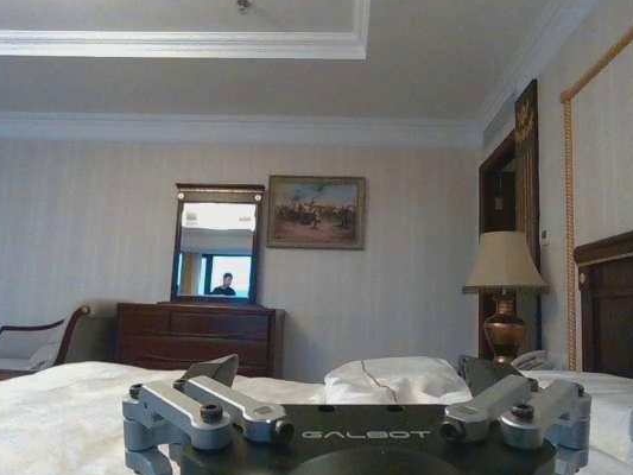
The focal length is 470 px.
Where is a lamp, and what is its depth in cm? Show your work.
Position in the image: (505, 266)
Edges: (481, 234), (524, 334)
Apparent size = √((524 - 481)² + (334 - 234)²) = 109 px
Real size ≈ 56.1 cm
Distance from the camera = focal length × real size / apparent size = 470 × 56.1 / 109 = 241.9 cm
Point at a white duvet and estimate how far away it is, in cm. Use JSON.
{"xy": [38, 444], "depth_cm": 78.6}
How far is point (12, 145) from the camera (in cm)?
397.4
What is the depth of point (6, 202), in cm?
391.6
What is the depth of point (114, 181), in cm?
390.5
